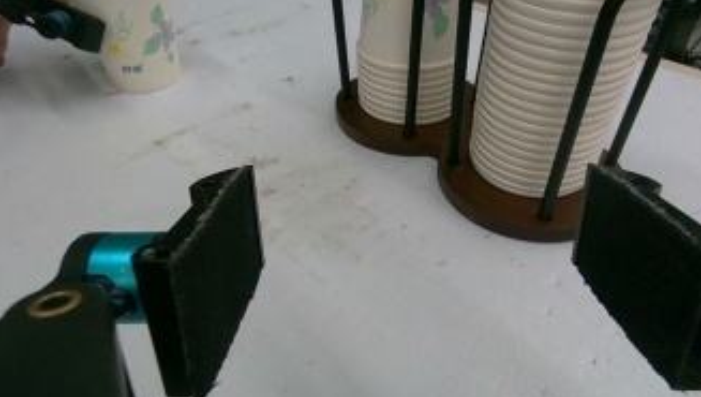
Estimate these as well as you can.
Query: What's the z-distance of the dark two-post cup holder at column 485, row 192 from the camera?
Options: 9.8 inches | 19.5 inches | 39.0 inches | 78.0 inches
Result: 9.8 inches
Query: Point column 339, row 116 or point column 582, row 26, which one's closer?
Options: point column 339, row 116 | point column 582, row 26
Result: point column 582, row 26
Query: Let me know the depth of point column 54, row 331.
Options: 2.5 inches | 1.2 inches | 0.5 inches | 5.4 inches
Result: 2.5 inches
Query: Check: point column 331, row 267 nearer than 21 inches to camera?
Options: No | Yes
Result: Yes
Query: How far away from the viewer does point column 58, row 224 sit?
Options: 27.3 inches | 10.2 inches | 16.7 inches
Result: 10.2 inches
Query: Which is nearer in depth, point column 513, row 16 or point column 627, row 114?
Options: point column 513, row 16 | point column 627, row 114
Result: point column 513, row 16
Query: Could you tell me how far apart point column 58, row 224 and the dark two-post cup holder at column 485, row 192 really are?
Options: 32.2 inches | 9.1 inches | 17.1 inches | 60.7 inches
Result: 9.1 inches
